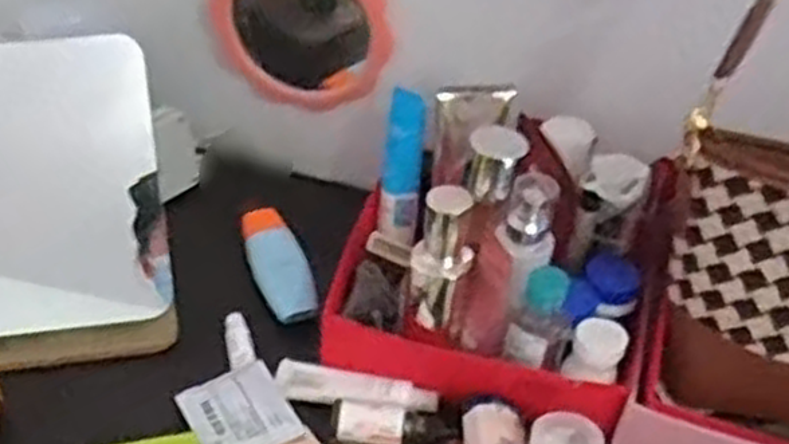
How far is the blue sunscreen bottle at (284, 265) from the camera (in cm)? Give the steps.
Opposite edges: (259, 208), (299, 322)
Physical span: about 10.2 cm
Span in pixels = sqrt((299 - 259)^2 + (322 - 208)^2) = 121 px
Focal length: about 1010 px
Depth = focal length * physical span / span in pixels = 1010 * 10.2 / 121 = 85.1 cm
